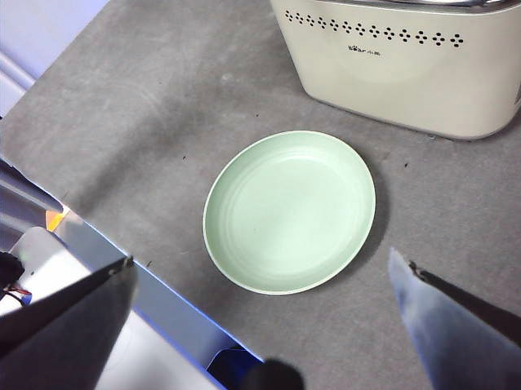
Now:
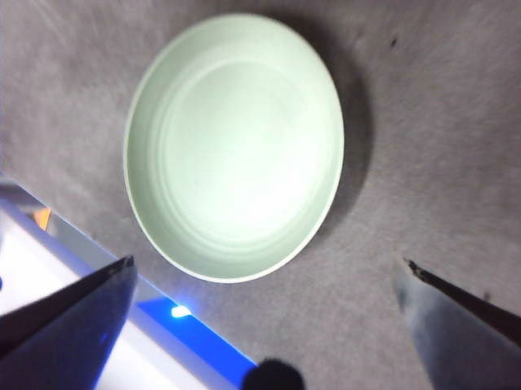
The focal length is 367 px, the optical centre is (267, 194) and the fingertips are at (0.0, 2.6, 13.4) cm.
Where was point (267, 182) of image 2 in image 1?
[311, 234]
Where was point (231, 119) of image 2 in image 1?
[291, 192]
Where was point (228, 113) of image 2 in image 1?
[289, 188]
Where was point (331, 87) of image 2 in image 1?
[368, 179]
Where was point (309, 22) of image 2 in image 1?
[354, 145]
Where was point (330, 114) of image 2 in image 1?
[365, 194]
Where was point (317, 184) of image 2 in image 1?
[350, 236]
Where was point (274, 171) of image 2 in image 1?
[318, 227]
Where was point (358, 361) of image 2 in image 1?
[366, 368]
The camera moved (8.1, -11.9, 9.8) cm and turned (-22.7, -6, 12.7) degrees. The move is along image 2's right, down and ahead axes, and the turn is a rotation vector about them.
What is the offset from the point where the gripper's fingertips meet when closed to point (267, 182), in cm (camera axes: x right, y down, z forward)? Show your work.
In image 1: (311, 234)
Lens distortion: small
With the camera's turn undone = (311, 234) rotated by (22.7, 6, -12.7) degrees = (345, 70)
Parallax in y = 70 − 182 = -112 px
Pixels from centre = 70 − 194 = -124 px
Depth = (focal length × move down − pixels from centre × move ahead) / parallax = (367 × (-11.9) − (-124) × 9.8) / (-112) = (-4367.3 − (-1215.2)) / (-112) = -3152.1 / (-112) = 28.1 cm
Right of the camera = (x − centre x) × depth / focal length = (267 − 267) × 28.1 / 367 = 0.0 cm
Down from the camera = (y − centre y) × depth / focal length = (182 − 194) × 28.1 / 367 = -0.9 cm
Offset = (right, down, depth) − fingertips = (0.0, -0.9, 28.1) − (0.0, 2.6, 13.4) = (0.0, -3.5, 14.7) cm
Between the fingers? no
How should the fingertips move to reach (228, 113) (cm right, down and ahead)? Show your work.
In image 1: (289, 188)
Lens distortion: small
With the camera's turn undone = (289, 188) rotated by (22.7, 6, -12.7) degrees = (313, 23)
Parallax in y = 23 − 113 = -90 px
Pixels from centre = 23 − 194 = -171 px
Depth = (focal length × move down − pixels from centre × move ahead) / parallax = (367 × (-11.9) − (-171) × 9.8) / (-90) = (-4367.3 − (-1675.8)) / (-90) = -2691.5 / (-90) = 29.9 cm
Right of the camera = (x − centre x) × depth / focal length = (228 − 267) × 29.9 / 367 = -3.2 cm
Down from the camera = (y − centre y) × depth / focal length = (113 − 194) × 29.9 / 367 = -6.6 cm
Offset = (right, down, depth) − fingertips = (-3.2, -6.6, 29.9) − (0.0, 2.6, 13.4) = (-3.2, -9.2, 16.5) cm
Between the fingers? no
